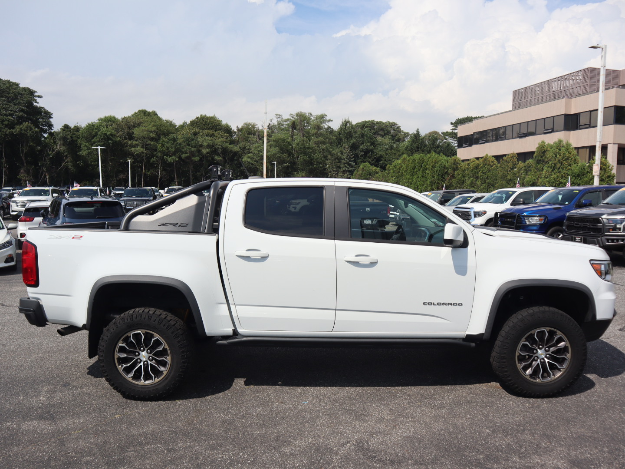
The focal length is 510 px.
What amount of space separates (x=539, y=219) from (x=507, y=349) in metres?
10.9

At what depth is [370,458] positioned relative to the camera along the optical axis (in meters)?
3.44

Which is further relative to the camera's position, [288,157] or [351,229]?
[288,157]

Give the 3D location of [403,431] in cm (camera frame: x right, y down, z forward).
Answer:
(67, 146, 380)

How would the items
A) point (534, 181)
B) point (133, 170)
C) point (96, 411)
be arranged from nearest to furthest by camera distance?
point (96, 411) < point (534, 181) < point (133, 170)

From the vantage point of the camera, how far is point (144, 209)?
16.0 ft

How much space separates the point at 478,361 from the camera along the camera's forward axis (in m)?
5.39

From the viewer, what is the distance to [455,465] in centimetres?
334

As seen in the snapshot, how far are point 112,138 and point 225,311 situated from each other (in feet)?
231

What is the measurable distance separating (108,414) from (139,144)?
7534 centimetres

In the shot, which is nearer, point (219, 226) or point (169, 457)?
point (169, 457)

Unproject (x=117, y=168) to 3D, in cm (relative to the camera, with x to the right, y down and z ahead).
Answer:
(-2773, -941, 7294)

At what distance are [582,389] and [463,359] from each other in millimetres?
1187

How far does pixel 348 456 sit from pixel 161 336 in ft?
6.02

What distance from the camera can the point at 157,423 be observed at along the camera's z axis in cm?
397

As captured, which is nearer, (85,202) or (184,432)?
(184,432)

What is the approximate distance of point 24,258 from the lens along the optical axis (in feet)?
14.6

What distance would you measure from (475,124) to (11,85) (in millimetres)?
57857

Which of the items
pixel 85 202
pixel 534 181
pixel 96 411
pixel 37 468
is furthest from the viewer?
pixel 534 181

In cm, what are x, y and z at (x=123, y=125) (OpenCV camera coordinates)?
(-2761, -1592, 7512)

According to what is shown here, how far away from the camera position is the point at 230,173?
5.43 metres

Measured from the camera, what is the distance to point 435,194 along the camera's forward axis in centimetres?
2875

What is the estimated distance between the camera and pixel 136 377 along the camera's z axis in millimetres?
4379
